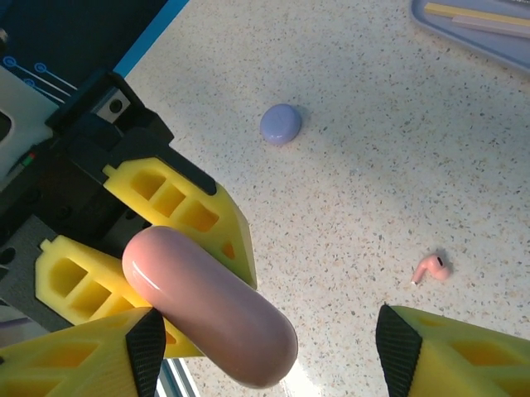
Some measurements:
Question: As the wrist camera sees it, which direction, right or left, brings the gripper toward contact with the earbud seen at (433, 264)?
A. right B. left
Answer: A.

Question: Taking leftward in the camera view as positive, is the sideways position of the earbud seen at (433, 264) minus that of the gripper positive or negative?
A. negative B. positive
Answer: A.

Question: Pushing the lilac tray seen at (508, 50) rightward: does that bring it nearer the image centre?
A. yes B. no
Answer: B.

